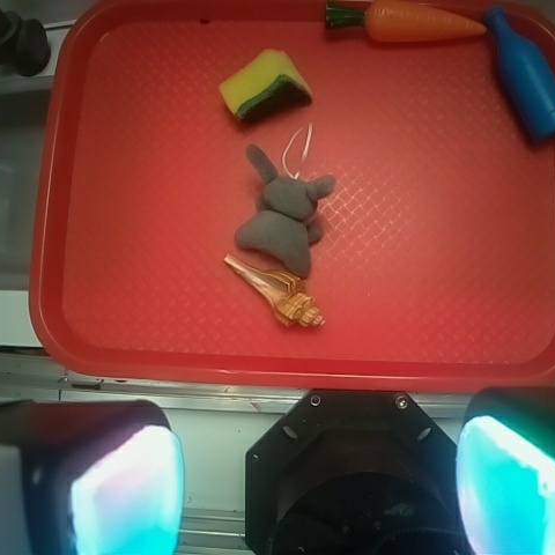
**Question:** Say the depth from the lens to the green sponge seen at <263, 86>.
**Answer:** 25.6 cm

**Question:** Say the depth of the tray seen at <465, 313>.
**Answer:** 27.6 cm

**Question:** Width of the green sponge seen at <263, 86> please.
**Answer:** 3.6 cm

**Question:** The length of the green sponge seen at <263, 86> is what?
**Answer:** 5.4 cm

